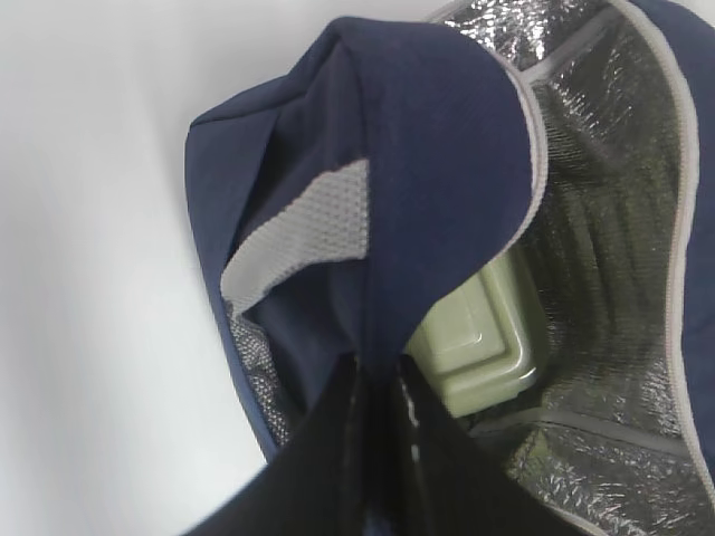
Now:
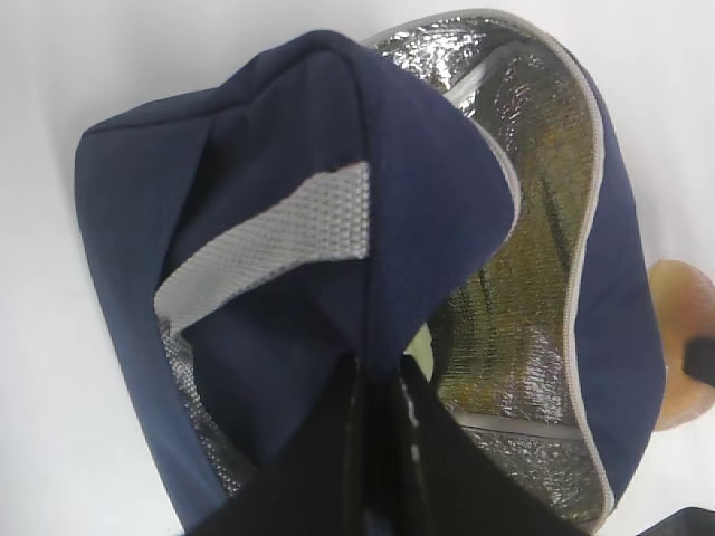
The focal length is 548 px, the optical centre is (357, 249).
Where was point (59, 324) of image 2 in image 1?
[183, 308]
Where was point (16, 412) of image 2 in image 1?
[146, 388]
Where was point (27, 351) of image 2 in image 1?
[155, 332]
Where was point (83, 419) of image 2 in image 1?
[204, 396]
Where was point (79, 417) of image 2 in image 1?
[201, 394]
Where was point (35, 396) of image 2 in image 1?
[162, 374]
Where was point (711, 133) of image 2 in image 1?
out of view
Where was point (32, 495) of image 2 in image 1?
[160, 465]
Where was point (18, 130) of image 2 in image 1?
[145, 127]
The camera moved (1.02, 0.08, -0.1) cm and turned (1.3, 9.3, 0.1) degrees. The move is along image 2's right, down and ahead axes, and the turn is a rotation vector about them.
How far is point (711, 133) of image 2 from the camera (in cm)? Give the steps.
Same point in image 1: out of view, so can't triangulate
Depth by eye ≈ 52.3 cm
